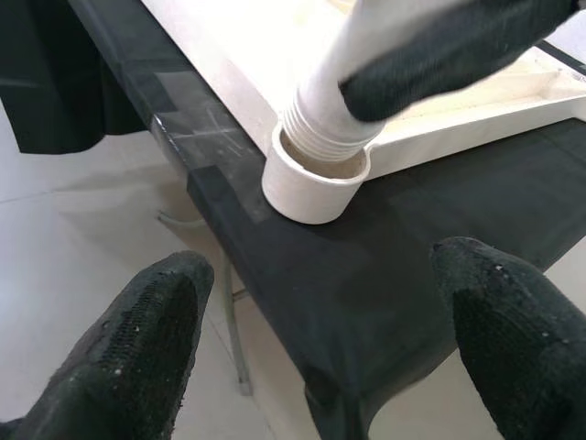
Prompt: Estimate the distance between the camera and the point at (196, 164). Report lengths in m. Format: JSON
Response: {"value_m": 0.259}

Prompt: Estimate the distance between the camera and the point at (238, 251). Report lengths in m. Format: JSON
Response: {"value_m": 0.225}

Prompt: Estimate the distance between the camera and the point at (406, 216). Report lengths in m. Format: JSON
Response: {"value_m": 0.278}

